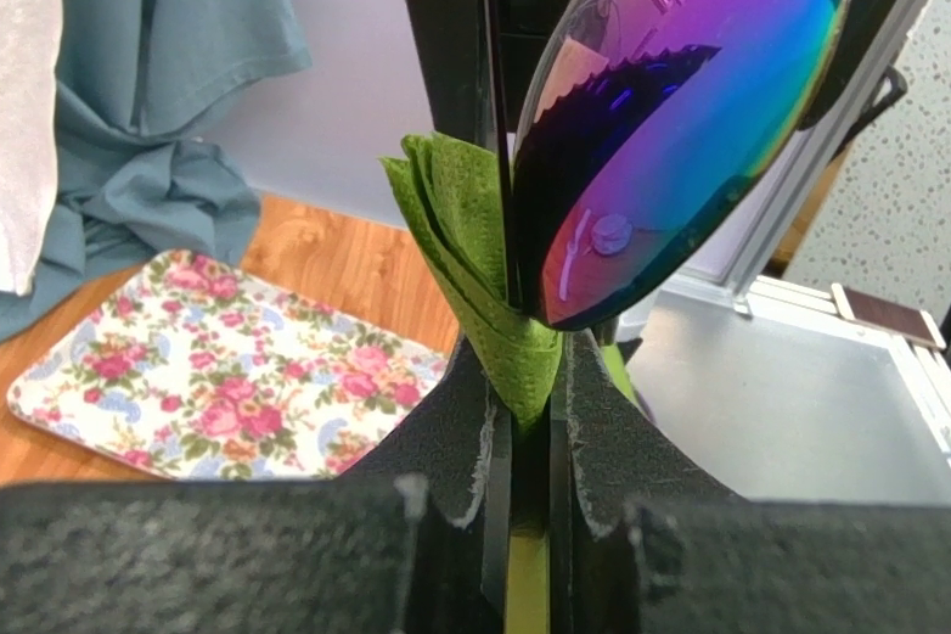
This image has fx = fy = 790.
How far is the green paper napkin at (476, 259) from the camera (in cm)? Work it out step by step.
True span: about 3.8 cm
Endpoints: (429, 136), (537, 420)
Apparent span = sqrt((537 - 429)^2 + (420 - 136)^2) = 304 px
Distance from the camera = focal length * true span / apparent span = 790 * 3.8 / 304 = 9.9 cm
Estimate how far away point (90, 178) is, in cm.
70.4
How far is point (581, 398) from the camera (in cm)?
10.0
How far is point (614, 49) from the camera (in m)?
0.086
